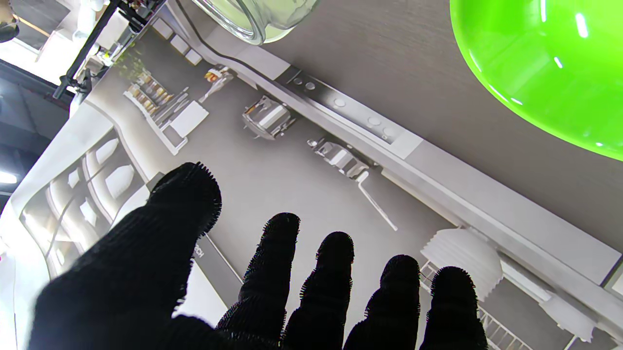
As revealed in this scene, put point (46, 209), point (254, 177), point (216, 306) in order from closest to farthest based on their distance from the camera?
point (216, 306)
point (254, 177)
point (46, 209)

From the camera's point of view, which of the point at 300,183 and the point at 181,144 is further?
the point at 181,144

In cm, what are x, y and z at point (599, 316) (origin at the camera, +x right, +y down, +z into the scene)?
(39.3, 17.3, 34.3)

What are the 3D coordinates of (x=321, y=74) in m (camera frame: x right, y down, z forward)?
(0.041, -0.258, 0.613)

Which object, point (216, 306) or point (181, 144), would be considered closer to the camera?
point (216, 306)

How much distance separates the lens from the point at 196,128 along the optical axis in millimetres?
732

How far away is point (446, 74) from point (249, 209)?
1.403 ft

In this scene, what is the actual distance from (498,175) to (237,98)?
2.037 ft

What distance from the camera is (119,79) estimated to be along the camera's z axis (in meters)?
0.968

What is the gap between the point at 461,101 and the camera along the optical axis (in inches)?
12.94

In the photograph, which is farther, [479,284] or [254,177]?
[254,177]

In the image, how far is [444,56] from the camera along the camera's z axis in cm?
28.1

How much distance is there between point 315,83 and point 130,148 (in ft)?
1.884

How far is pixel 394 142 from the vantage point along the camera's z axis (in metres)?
0.530

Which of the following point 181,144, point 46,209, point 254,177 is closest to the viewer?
point 254,177

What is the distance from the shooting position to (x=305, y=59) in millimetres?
606

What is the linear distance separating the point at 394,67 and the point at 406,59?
0.119 ft

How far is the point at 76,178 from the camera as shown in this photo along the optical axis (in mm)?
809

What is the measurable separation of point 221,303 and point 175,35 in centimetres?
95.1

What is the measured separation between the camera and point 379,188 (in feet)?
1.651

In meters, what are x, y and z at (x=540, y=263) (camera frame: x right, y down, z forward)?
(0.345, 0.114, 0.385)

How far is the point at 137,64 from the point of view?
97.0 cm

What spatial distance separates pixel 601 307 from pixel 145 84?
119.9 centimetres
